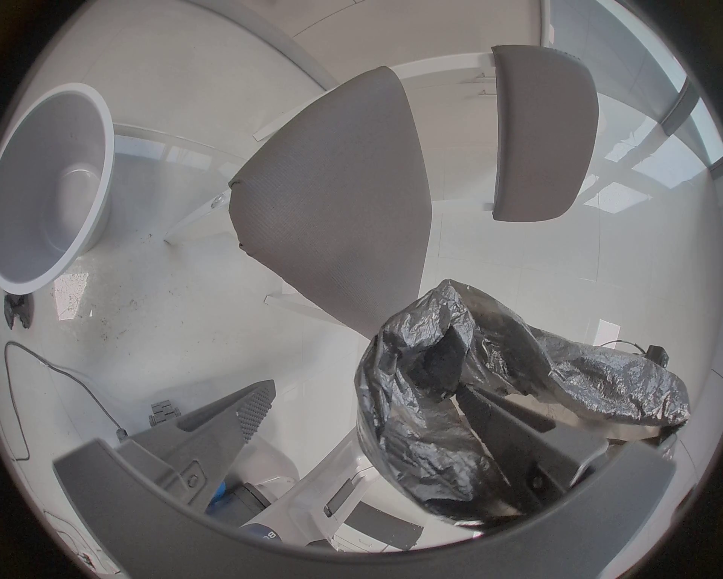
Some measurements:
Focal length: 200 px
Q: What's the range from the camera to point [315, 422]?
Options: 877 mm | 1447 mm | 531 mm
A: 877 mm
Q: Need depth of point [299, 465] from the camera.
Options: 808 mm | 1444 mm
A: 808 mm
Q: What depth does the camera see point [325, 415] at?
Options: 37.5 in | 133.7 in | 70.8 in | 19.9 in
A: 37.5 in
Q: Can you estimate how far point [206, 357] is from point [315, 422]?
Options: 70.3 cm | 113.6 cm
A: 70.3 cm
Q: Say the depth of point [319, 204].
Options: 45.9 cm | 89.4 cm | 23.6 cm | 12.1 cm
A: 12.1 cm
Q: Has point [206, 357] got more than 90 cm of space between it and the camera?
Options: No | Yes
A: No
